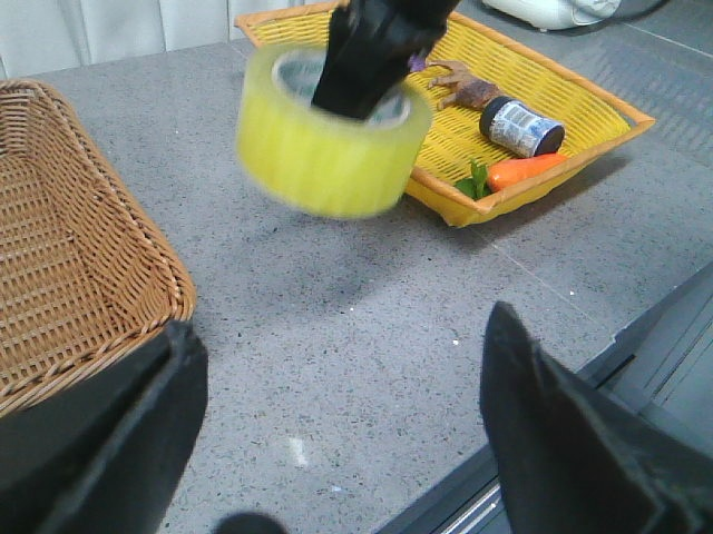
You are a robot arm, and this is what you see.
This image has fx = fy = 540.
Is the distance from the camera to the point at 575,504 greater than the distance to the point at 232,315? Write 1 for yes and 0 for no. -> 0
